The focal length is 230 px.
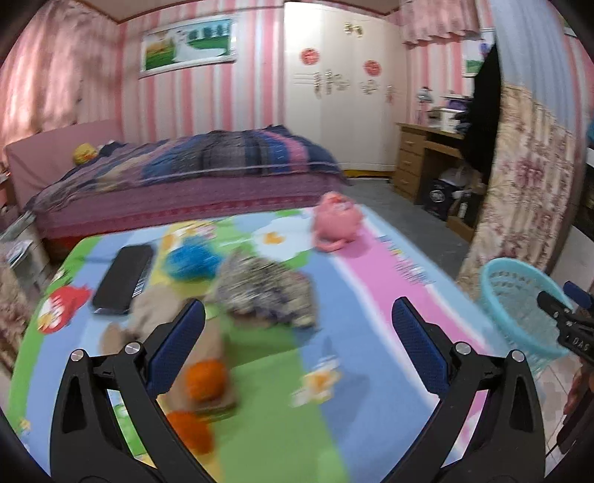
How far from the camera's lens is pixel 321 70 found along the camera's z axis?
198.1cm

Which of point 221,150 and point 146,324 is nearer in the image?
point 146,324

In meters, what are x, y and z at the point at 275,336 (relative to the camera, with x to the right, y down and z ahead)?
(-0.023, 0.107, 0.229)

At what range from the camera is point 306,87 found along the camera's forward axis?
2054 mm

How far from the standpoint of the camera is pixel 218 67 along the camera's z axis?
7.163ft

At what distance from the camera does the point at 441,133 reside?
142.7 centimetres

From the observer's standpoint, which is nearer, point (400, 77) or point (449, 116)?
point (449, 116)

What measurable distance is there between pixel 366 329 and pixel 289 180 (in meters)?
0.930

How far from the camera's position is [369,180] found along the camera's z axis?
256.0 centimetres

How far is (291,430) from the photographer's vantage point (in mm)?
141

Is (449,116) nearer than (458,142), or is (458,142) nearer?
(458,142)

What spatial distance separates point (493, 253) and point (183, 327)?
0.968m

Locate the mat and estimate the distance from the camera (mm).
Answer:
(375,260), 348 mm

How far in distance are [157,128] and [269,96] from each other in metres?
1.530

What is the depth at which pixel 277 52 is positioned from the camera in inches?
88.54

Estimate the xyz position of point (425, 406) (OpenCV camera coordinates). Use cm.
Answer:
(12.1, 16.0, 14.6)

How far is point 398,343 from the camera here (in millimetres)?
218

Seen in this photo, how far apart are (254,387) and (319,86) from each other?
259.1 cm
